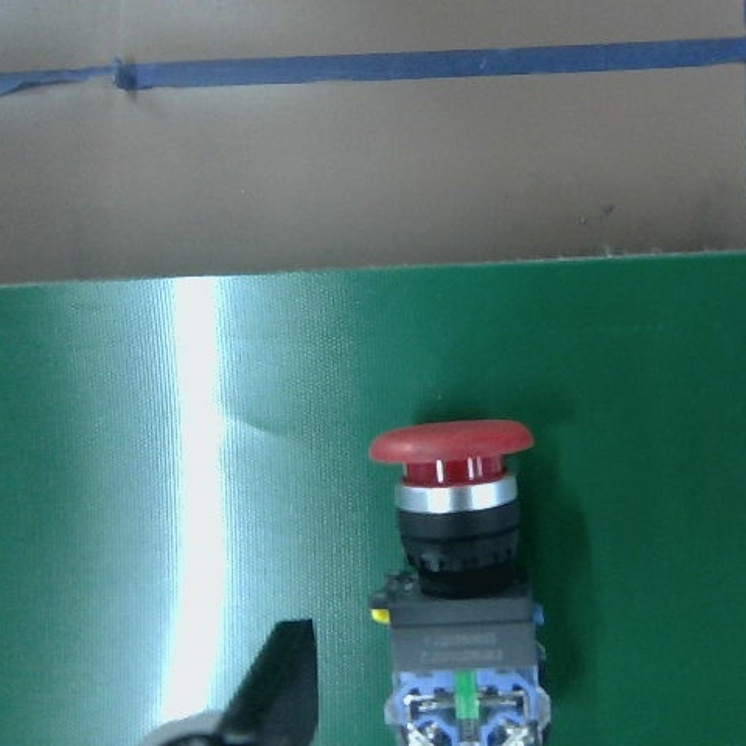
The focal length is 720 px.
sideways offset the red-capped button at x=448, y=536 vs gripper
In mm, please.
left by 19 mm
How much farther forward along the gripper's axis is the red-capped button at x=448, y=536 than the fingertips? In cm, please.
1.6 cm
